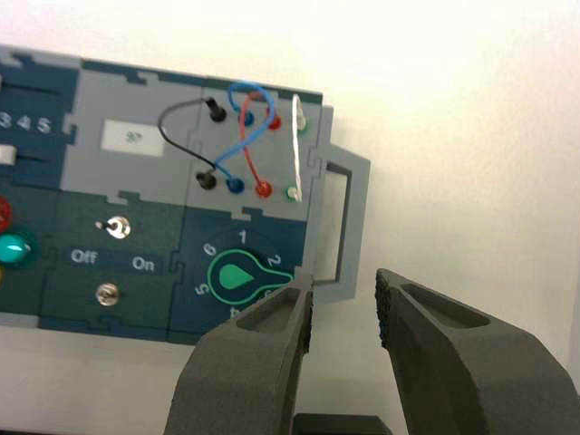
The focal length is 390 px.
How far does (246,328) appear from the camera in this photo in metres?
0.089

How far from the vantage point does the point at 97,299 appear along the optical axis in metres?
0.314

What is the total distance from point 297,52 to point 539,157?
29.4 cm

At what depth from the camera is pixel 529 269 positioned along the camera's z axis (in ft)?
1.336

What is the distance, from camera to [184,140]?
1.055 ft

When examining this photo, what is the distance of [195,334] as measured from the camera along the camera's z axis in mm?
313

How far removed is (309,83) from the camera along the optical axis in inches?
16.34

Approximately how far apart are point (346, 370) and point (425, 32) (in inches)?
14.93

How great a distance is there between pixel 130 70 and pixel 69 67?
48 millimetres

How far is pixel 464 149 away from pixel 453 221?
0.265 ft

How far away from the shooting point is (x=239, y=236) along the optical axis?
31.7 centimetres

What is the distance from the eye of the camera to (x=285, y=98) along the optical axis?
324 millimetres

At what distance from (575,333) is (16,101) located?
0.579 meters

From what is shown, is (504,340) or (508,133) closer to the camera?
(504,340)

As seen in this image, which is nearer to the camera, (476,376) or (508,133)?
(476,376)

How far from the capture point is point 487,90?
41.6cm

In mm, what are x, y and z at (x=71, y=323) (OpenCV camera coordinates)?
(-171, 83, 313)

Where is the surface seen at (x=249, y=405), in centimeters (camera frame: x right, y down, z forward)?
(-0.7, 3.4, 6.9)

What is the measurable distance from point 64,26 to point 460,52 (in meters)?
0.424

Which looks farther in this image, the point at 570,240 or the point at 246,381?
the point at 570,240

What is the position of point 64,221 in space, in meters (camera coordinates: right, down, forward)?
(-0.177, 0.003, 0.317)
